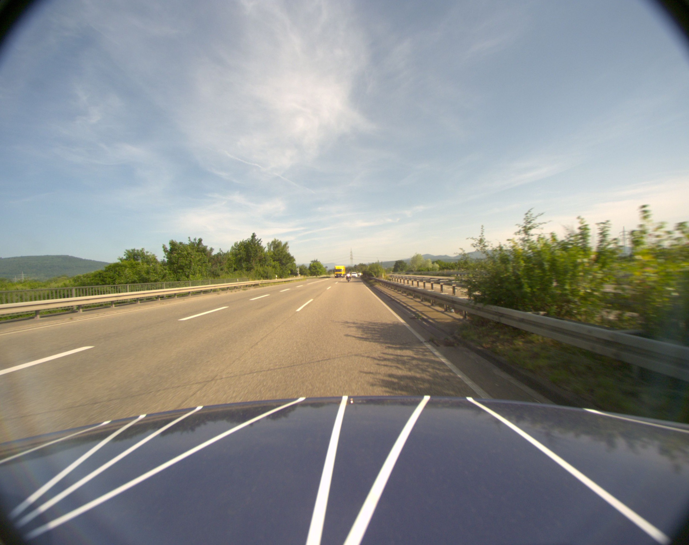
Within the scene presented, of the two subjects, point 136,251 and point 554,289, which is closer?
point 554,289

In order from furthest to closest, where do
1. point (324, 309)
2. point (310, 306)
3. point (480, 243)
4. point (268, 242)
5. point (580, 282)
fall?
point (268, 242) → point (310, 306) → point (324, 309) → point (480, 243) → point (580, 282)

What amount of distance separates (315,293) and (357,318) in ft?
34.5

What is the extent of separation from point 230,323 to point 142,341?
7.66ft

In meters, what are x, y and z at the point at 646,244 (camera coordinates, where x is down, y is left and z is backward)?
(-0.34, -3.32, -2.67)

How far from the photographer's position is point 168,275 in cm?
2326

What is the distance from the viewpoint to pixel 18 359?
506 cm

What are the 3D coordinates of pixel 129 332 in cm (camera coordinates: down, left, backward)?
(172, 651, -728)

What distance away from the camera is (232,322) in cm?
832

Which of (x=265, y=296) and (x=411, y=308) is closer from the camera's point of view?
(x=411, y=308)

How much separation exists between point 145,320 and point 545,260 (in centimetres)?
1239

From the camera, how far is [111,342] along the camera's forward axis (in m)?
6.18

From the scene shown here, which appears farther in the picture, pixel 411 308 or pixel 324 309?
pixel 324 309

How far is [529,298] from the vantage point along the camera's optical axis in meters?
3.82

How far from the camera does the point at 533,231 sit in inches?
188

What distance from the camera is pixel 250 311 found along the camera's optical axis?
35.4ft

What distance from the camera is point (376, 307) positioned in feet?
35.2

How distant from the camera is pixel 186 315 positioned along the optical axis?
394 inches

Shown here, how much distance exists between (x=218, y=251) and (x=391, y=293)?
1083 inches

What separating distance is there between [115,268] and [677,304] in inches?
2321

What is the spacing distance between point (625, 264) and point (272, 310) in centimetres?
1052

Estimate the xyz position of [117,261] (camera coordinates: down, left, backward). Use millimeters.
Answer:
(-2317, 39971, -42438)

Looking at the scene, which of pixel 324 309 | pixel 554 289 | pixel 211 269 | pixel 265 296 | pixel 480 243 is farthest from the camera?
pixel 211 269
